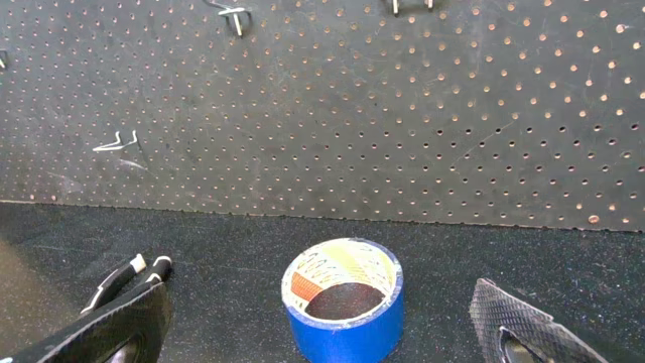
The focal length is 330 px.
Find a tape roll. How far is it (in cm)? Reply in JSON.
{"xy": [348, 266], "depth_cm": 28.6}
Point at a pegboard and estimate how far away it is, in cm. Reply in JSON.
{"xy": [450, 114], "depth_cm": 30.7}
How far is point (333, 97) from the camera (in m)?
0.336
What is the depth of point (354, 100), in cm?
33.0
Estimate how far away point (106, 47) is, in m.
0.393
